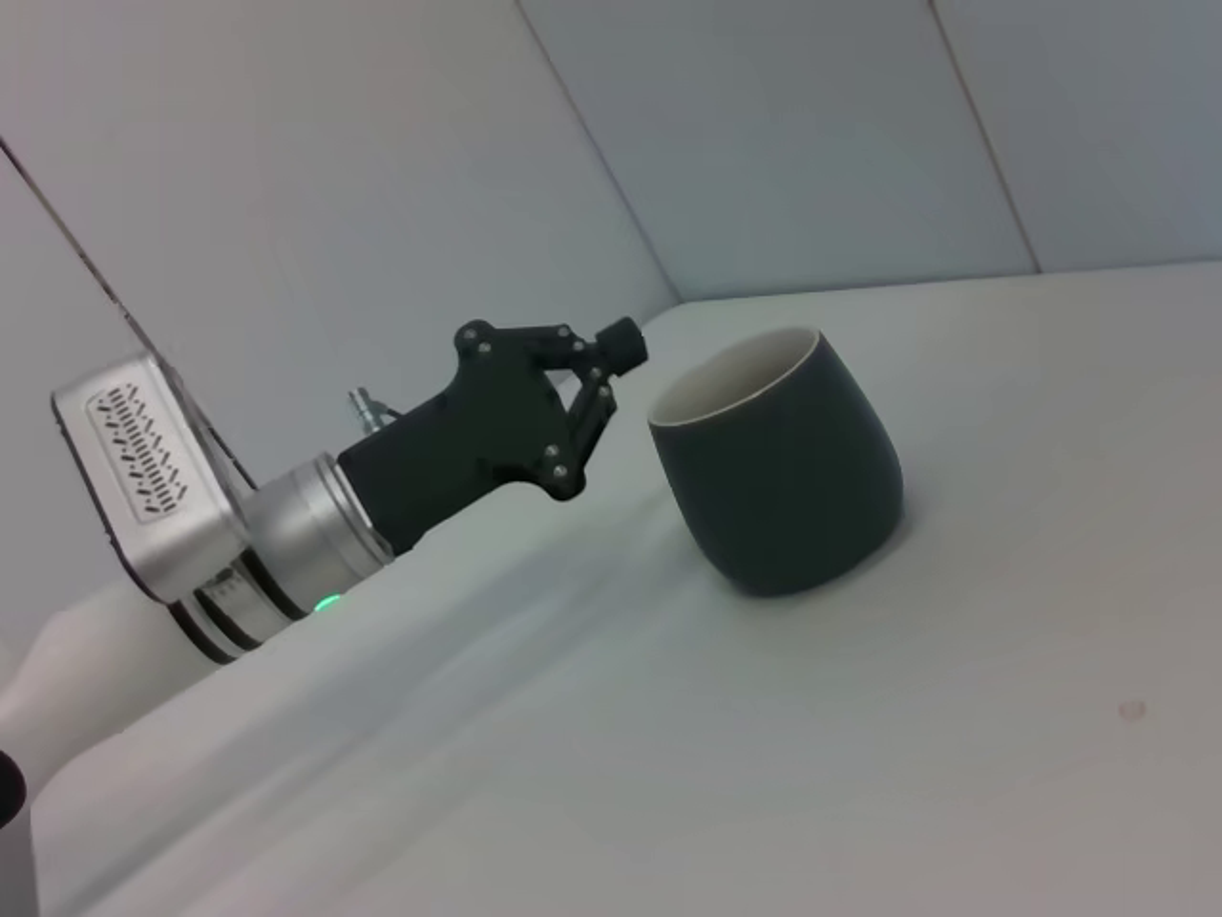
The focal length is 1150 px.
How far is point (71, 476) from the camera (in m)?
0.779
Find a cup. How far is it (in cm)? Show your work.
Pixel: (774, 447)
Edge pixels: (681, 512), (876, 415)
Apparent span = √((876 - 681)² + (512 - 415)²) = 218 px
True span ≈ 8.9 cm
Distance from the camera = focal length · true span / apparent span = 1150 · 8.9 / 218 = 46.9 cm
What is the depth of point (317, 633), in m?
0.710
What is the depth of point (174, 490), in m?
0.396
